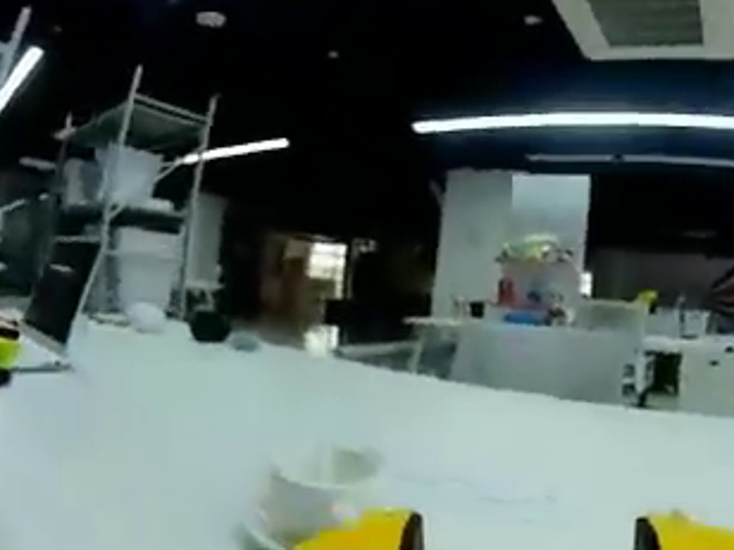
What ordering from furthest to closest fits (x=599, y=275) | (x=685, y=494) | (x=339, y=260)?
(x=339, y=260) > (x=599, y=275) > (x=685, y=494)

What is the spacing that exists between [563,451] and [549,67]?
3120 millimetres

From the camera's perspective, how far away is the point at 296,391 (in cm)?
95.9

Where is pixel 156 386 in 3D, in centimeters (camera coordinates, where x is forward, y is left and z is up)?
(86.5, 40.4, -19.6)

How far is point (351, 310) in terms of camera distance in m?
5.52

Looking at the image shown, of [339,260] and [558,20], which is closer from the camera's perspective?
[558,20]

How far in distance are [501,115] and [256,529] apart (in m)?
4.11

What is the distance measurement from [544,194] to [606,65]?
1495mm

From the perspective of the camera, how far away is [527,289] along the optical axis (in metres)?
4.06

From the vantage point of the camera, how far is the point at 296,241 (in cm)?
563.4

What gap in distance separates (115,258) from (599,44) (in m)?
2.96

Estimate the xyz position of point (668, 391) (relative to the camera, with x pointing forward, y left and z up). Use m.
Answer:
(2.767, -1.908, -0.778)

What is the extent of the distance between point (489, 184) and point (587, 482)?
5.36 m

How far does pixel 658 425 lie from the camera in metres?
0.78

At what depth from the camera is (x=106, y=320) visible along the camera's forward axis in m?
1.62

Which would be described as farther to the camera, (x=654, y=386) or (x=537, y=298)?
(x=537, y=298)

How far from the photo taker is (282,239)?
5.68 m

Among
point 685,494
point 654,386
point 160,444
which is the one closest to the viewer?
point 685,494

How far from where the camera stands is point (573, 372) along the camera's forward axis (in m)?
1.12

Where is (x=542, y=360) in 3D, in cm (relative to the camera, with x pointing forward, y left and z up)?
(118.0, -42.8, -21.5)

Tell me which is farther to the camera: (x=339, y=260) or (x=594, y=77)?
(x=339, y=260)

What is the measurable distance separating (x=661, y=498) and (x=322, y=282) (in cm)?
515.9

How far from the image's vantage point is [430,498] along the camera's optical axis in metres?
0.50
